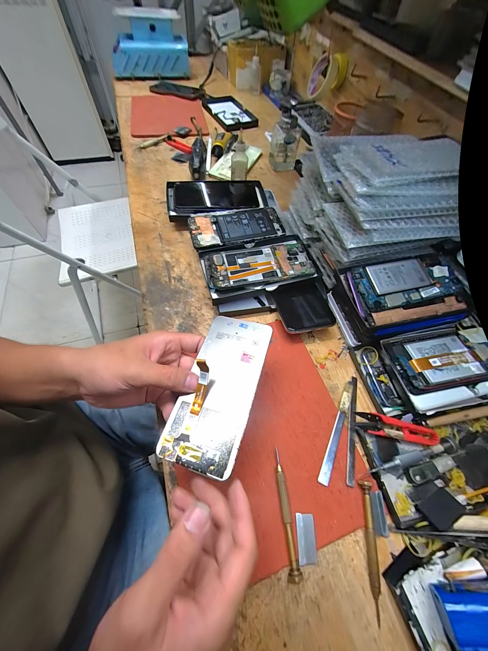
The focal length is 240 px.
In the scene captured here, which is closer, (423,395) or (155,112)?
(423,395)

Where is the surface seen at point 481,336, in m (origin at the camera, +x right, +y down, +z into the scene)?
(0.325, 0.015, 0.330)

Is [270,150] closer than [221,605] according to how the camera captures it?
No

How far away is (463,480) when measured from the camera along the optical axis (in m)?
0.266

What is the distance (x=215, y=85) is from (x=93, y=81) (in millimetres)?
1548

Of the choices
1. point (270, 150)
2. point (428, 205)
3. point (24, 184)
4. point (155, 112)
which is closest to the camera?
point (428, 205)

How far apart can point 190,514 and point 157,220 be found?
1.532 ft

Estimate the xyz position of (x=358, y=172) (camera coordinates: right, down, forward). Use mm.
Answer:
(138, -183, 290)

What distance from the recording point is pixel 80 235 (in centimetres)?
84.5

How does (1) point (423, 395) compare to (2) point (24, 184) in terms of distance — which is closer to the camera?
(1) point (423, 395)

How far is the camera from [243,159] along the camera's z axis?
1.555ft

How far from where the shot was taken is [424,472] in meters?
0.267

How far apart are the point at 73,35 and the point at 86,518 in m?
2.619

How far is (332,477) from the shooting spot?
26.9 centimetres

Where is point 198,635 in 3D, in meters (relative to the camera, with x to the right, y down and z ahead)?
(-0.027, 0.188, 0.147)

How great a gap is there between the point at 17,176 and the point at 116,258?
1175mm

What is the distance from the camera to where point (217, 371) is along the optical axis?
0.254 metres

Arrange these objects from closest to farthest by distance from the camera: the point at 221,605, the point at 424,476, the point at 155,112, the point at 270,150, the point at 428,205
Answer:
the point at 221,605 → the point at 424,476 → the point at 428,205 → the point at 270,150 → the point at 155,112

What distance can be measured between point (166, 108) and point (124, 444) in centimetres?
88.3

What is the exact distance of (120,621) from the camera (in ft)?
0.464

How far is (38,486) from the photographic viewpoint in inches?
10.72

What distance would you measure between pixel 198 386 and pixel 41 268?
1440 millimetres

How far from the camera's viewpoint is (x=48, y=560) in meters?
0.253
